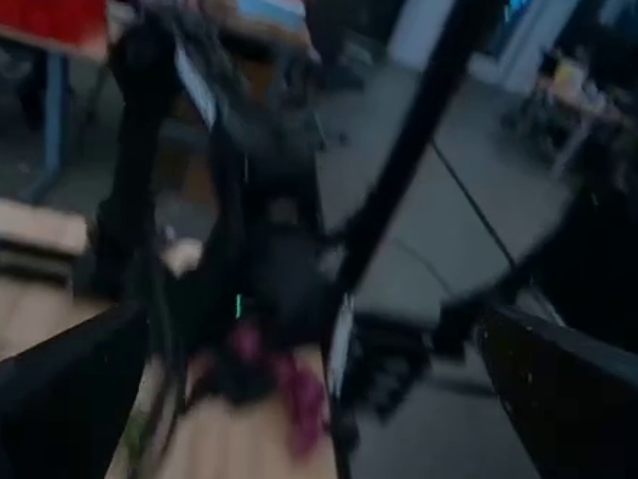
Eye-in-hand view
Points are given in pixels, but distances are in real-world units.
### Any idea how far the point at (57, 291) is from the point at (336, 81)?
134.8 inches

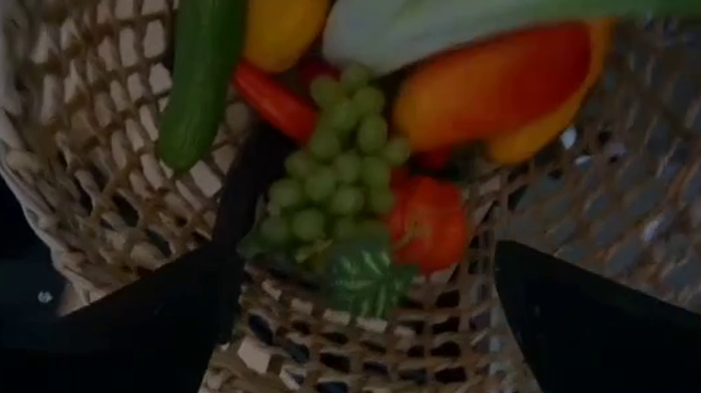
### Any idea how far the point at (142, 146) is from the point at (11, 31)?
5.0 inches

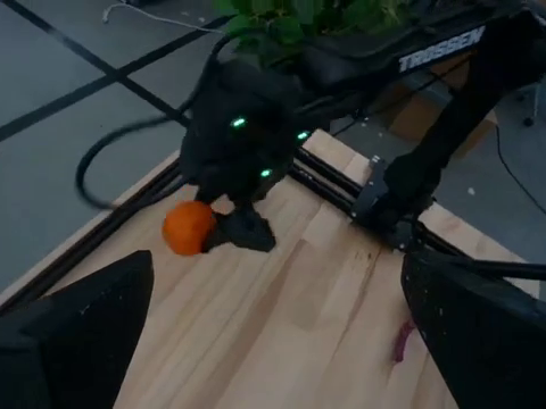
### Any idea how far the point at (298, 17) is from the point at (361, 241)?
18.2 inches

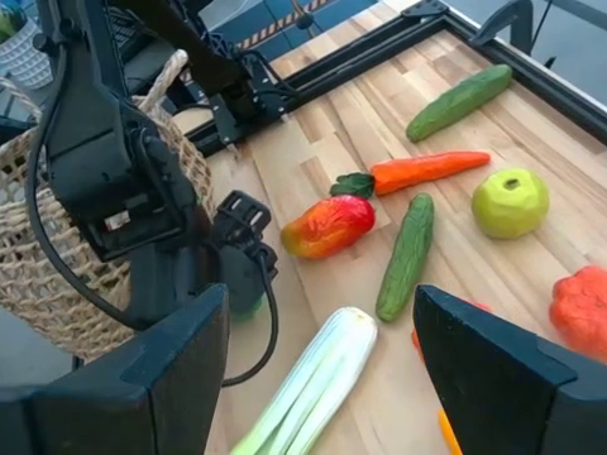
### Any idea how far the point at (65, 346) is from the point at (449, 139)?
22.3 inches

